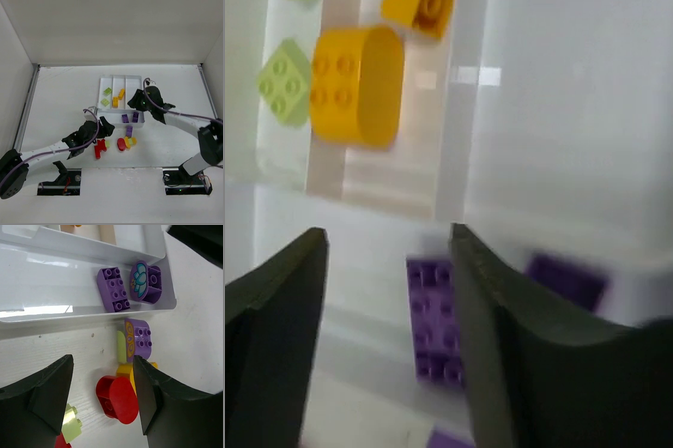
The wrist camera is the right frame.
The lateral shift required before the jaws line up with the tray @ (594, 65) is 8.9 cm to the right.
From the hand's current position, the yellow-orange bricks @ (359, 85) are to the left.
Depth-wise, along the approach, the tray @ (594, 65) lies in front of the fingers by 8.7 cm.
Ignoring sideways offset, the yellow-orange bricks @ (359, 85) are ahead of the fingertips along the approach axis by 9.7 cm.
